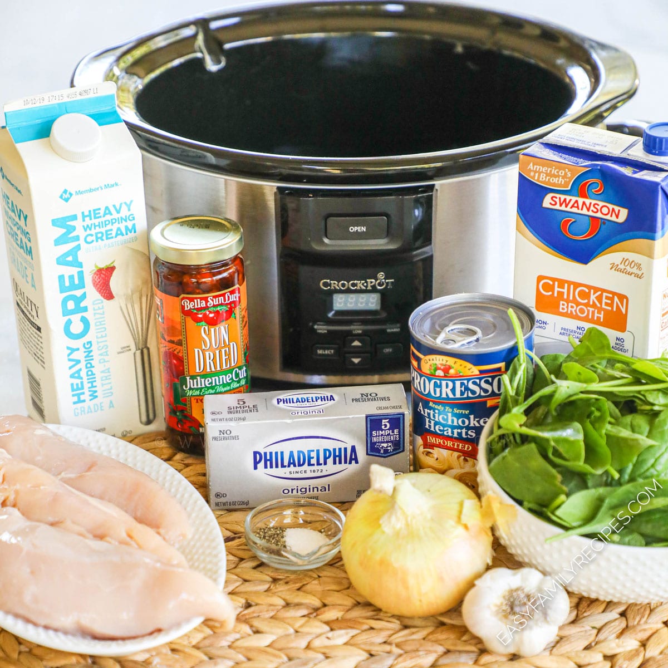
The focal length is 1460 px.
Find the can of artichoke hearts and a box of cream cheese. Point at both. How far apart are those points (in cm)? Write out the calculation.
Can of artichoke hearts: at (460, 373), depth: about 84.2 cm
Box of cream cheese: at (303, 442), depth: about 87.8 cm
Offset across the image: about 10.1 cm
Depth offset = 87.8 - 84.2 = 3.6 cm
Distance = sqrt(offset across the image^2 + depth offset^2) = sqrt(10.1^2 + 3.6^2) = 10.7 cm
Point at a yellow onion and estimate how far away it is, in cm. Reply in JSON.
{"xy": [415, 541], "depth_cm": 78.6}
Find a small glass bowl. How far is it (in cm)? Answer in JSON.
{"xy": [294, 520], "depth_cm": 87.5}
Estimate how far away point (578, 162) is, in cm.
84.5
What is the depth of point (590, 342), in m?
0.85
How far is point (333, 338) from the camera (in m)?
0.98
